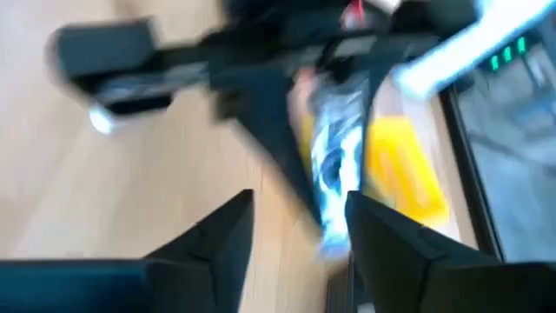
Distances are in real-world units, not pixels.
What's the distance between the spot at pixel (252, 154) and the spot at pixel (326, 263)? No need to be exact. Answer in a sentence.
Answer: A straight line from the spot at pixel (252, 154) to the spot at pixel (326, 263) would be 13 centimeters long.
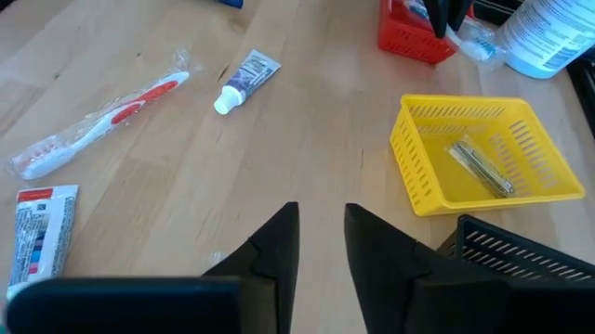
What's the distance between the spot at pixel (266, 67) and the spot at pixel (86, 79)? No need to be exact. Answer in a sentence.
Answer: A straight line from the spot at pixel (266, 67) to the spot at pixel (86, 79) would be 18 centimeters long.
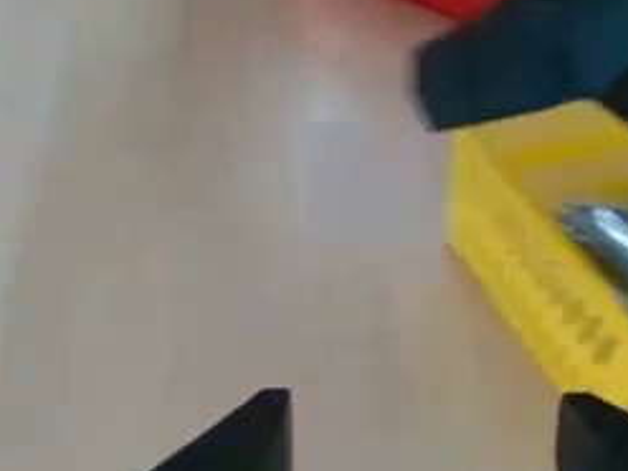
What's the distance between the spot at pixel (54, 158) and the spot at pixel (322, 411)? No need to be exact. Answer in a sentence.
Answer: A straight line from the spot at pixel (54, 158) to the spot at pixel (322, 411) would be 13 centimeters long.
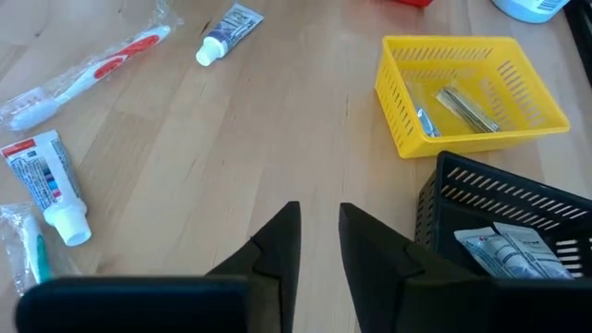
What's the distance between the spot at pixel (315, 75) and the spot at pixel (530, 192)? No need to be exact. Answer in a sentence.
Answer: A straight line from the spot at pixel (315, 75) to the spot at pixel (530, 192) would be 22 centimeters long.
